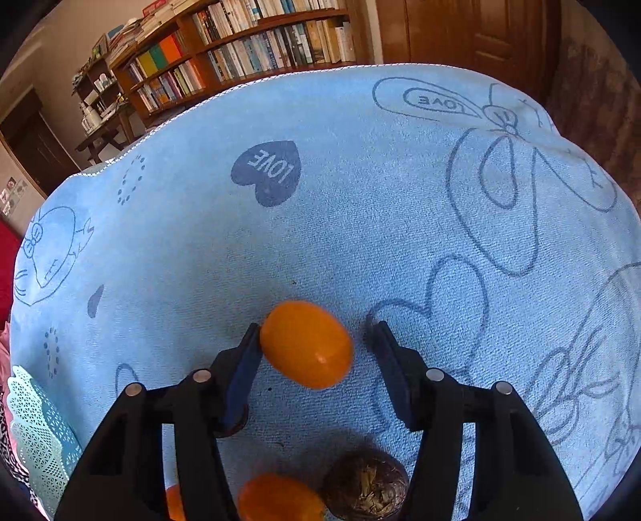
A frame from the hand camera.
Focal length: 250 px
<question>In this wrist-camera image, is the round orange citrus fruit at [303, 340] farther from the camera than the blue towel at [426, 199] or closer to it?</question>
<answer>closer</answer>
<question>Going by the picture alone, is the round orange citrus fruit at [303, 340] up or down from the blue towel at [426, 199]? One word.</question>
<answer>down</answer>
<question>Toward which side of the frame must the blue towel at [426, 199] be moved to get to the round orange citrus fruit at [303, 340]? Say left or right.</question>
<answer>left</answer>
